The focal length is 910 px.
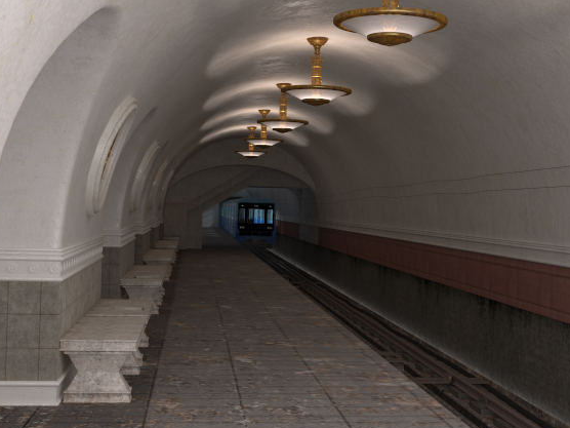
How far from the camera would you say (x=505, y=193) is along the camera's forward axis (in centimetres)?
1301

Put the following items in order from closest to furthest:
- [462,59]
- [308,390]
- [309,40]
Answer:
[308,390] < [462,59] < [309,40]

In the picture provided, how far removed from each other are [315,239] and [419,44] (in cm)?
2236

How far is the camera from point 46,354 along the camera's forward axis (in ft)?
23.7

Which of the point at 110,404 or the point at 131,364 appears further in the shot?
the point at 131,364

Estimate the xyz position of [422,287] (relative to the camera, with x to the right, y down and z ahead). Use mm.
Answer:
(2786, 1488, 18371)

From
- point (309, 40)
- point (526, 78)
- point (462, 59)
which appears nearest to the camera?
point (526, 78)

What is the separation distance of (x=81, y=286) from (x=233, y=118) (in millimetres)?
15335

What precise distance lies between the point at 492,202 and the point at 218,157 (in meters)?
19.1

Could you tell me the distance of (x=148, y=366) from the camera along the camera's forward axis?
29.6 ft

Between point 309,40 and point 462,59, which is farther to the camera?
point 309,40

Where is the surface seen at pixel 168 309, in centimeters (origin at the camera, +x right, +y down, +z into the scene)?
(-178, 146, 1402)

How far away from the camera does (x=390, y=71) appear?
13.9 metres

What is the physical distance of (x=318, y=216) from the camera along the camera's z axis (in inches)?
1302

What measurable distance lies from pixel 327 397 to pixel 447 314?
918 cm

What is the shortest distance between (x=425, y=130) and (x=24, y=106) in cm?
965

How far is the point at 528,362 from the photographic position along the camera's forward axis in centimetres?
1255

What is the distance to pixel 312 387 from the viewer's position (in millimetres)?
8195

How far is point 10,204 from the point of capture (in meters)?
7.18

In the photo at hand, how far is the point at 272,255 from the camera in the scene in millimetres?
49601

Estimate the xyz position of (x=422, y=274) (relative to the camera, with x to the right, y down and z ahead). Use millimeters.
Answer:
(2732, 1195, 18005)

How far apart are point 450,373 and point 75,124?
27.6 feet
